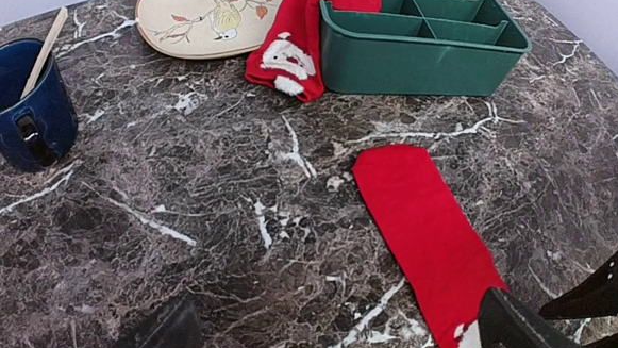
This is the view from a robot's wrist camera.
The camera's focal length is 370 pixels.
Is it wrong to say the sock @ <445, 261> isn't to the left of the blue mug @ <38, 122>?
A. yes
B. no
B.
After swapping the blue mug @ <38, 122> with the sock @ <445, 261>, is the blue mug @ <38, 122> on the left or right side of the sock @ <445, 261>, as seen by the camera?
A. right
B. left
A.
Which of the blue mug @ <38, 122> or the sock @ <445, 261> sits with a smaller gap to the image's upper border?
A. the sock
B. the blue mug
B.
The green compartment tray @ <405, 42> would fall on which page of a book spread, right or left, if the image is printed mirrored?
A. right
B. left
B.
